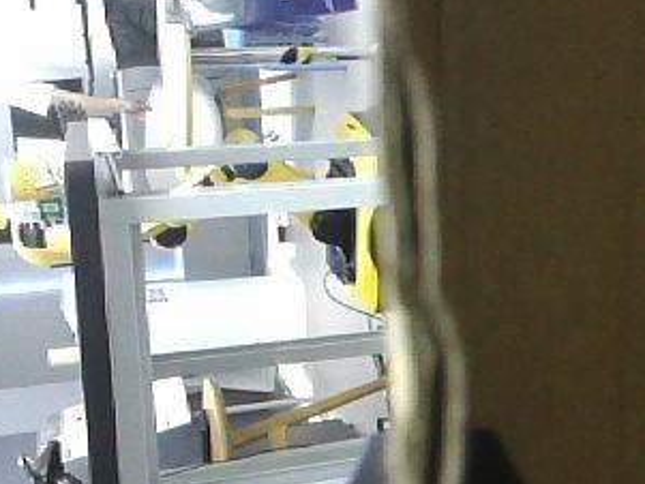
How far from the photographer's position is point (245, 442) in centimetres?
361.6

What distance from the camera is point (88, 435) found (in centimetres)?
193.2

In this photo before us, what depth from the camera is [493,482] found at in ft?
0.33

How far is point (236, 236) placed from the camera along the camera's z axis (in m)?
6.21

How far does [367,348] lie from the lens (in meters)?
3.46

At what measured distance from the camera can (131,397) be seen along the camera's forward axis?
77.22 inches

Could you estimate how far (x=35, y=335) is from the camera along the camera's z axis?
5479 mm
